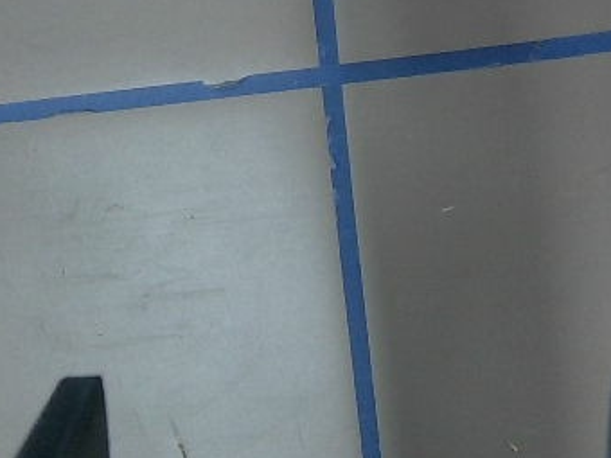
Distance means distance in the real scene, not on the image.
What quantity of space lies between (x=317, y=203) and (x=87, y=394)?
0.297 meters

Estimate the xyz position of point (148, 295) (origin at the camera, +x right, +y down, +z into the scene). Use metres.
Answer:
(-0.083, 0.035, 0.443)

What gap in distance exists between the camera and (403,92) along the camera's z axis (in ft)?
1.348

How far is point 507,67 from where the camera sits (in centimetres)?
40.5

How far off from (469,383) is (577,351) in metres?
0.058

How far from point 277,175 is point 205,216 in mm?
43

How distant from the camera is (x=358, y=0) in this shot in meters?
0.401

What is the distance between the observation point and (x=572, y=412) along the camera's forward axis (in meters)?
0.447

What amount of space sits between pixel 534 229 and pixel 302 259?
118 mm

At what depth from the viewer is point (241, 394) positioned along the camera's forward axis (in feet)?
1.491

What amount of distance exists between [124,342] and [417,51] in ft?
0.706

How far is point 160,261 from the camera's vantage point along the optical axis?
43.9cm

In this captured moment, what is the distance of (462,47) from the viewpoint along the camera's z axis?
0.404 meters

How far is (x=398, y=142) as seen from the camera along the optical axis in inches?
16.42

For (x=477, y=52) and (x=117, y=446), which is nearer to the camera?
(x=477, y=52)

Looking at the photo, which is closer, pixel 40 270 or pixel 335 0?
pixel 335 0

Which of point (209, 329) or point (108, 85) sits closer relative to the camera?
point (108, 85)

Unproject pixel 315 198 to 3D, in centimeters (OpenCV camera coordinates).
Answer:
(0.5, -1.6, 42.6)

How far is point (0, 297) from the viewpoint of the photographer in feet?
1.470

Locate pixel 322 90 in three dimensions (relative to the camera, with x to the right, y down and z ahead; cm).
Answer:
(0.8, -6.8, 41.3)

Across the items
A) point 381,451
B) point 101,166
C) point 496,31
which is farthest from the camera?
point 381,451

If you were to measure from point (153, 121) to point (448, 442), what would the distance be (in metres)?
0.230

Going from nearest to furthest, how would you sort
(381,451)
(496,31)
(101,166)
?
(496,31), (101,166), (381,451)
